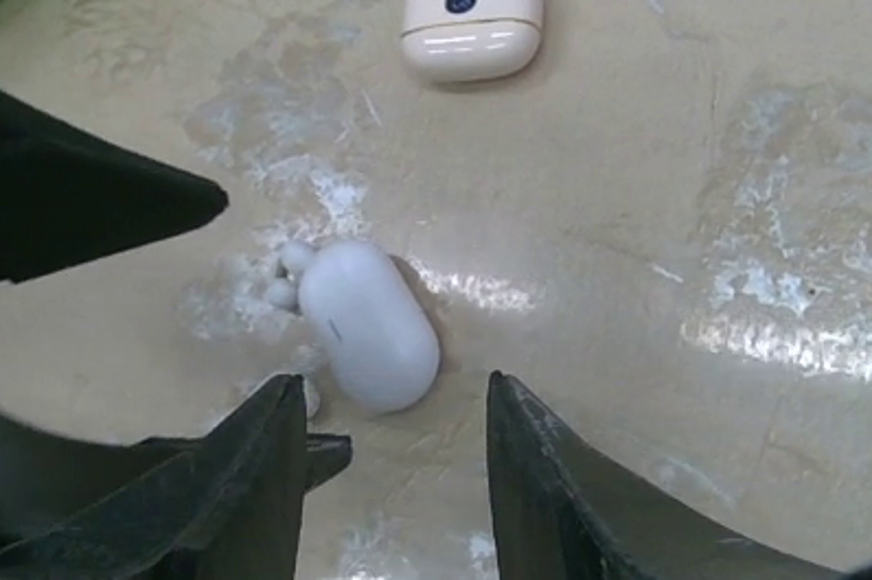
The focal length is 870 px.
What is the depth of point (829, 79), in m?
0.278
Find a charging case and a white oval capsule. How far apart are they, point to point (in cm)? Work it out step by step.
Charging case: at (474, 14), depth ≈ 30.9 cm
White oval capsule: at (362, 309), depth ≈ 30.6 cm
Gap across the image ≈ 11.3 cm
Depth gap = 30.9 - 30.6 = 0.3 cm
Total distance = sqrt(gap across the image^2 + depth gap^2) = sqrt(11.3^2 + 0.3^2) = 11.3 cm
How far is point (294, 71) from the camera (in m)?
0.367
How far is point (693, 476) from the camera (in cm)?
27.2
